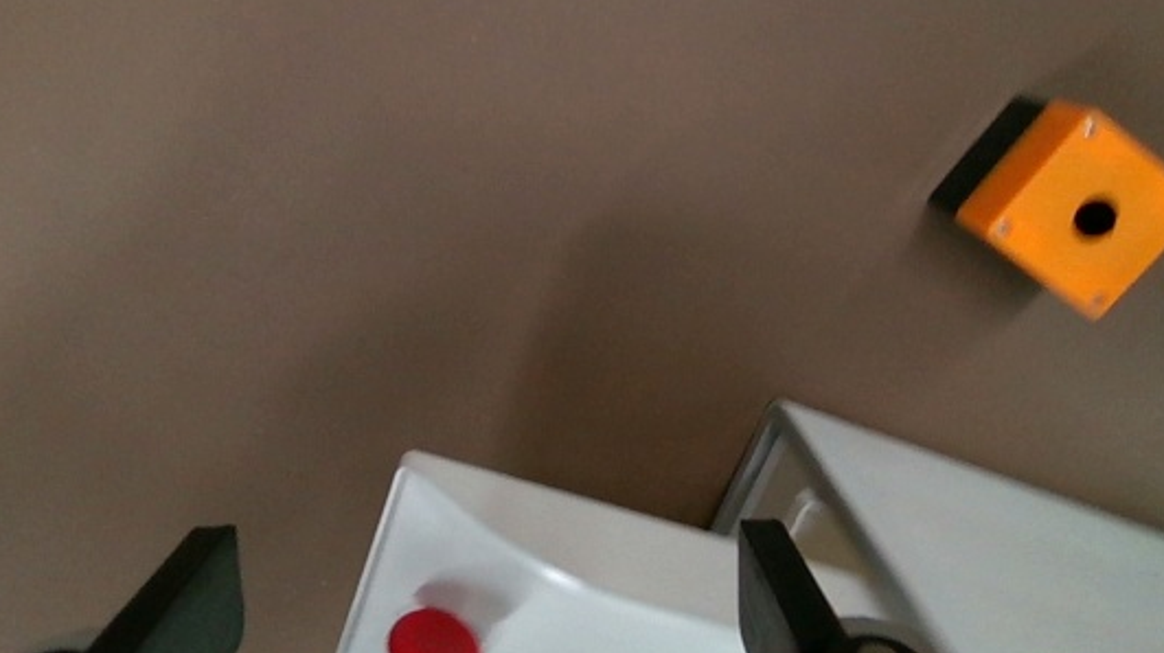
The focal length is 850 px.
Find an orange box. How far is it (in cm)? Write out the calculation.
Position in the image: (1075, 202)
Edges: (1018, 263), (1124, 132)
Size in pixels = √((1124 - 1018)² + (263 - 132)²) = 169 px
True size ≈ 7.6 cm
Depth = focal length · true size / size in pixels = 850 · 7.6 / 169 = 38.2 cm
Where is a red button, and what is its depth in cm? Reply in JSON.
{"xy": [432, 647], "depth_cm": 33.3}
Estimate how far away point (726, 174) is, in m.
0.45
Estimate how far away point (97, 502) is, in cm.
50.3
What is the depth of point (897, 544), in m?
0.36
